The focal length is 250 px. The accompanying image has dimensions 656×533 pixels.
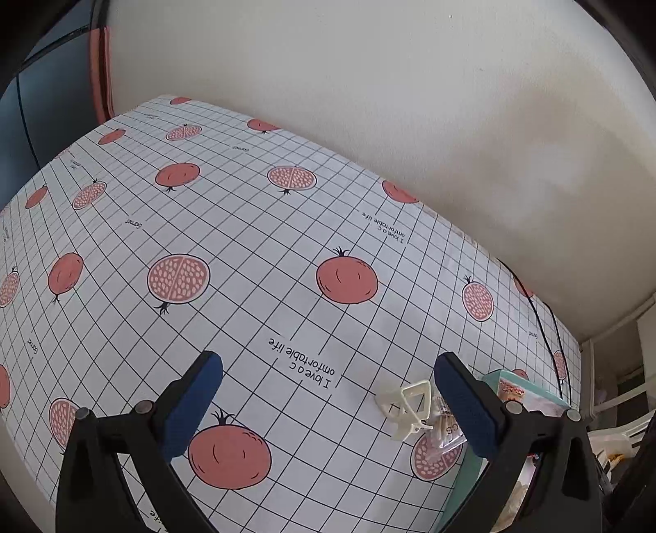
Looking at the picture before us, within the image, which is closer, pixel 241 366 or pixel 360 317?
pixel 241 366

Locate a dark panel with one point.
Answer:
(45, 98)

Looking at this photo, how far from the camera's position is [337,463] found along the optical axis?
0.18 meters

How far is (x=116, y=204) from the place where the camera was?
25.3 centimetres

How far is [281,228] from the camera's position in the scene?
0.966 feet

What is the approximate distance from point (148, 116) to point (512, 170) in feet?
2.54

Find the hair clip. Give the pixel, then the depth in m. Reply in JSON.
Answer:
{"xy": [405, 407], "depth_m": 0.206}

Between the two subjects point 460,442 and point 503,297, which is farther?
point 503,297

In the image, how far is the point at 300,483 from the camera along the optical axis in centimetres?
16.3

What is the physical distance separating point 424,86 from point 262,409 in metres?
0.50

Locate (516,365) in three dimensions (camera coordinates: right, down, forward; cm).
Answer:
(28.1, 12.2, 27.6)

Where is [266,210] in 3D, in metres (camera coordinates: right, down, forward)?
(-0.075, -0.090, 0.304)

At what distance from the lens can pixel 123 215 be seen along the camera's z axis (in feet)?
0.81

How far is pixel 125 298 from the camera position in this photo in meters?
0.20

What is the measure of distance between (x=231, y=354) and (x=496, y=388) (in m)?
0.28

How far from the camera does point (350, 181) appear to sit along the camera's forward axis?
37.5 centimetres

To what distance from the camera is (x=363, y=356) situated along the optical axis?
9.38 inches

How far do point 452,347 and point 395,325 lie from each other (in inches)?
3.20
